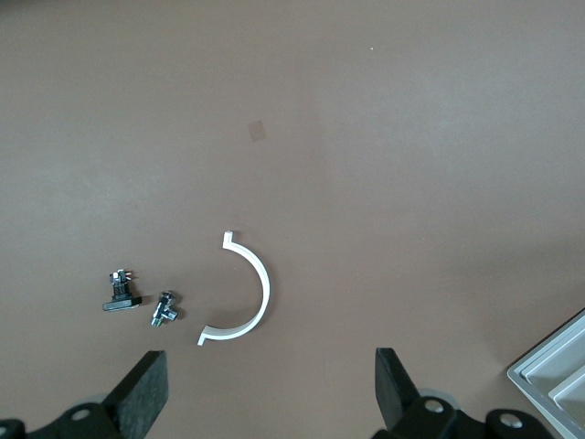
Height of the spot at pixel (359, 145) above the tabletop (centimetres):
0.0
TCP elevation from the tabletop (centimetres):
41.2
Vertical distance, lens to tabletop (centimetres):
56.8
